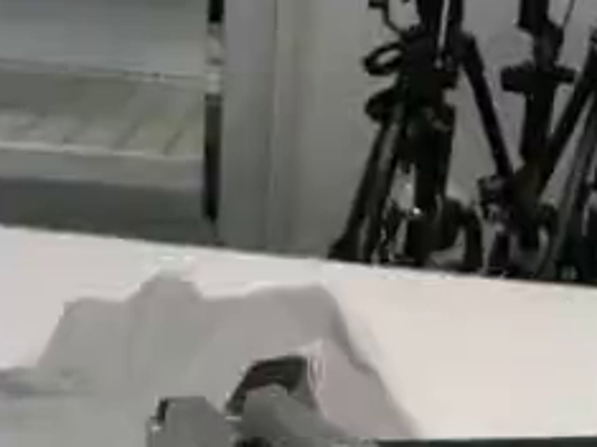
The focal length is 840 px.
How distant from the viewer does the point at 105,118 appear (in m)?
1.159

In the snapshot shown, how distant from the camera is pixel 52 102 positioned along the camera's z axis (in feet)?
3.969

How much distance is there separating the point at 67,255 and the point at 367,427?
0.272m

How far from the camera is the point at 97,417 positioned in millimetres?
436

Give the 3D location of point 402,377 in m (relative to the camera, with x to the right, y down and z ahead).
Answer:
(0.059, 0.085, 0.470)

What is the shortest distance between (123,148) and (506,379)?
70.3 cm

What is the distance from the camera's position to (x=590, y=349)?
501 millimetres

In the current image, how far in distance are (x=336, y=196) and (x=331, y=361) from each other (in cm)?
112.2

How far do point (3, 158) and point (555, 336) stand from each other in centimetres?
70.7

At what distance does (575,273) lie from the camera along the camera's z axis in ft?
3.743

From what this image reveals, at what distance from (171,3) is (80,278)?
0.824 meters

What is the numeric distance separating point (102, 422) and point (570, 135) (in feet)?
2.792

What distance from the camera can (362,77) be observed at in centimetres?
152.1

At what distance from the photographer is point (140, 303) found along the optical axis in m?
0.535

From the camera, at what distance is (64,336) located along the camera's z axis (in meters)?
0.502

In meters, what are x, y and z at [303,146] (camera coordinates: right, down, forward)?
(0.015, -0.141, 1.562)

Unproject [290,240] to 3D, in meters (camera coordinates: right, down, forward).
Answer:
(-0.007, 0.030, 1.612)

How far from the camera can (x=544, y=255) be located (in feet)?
3.626
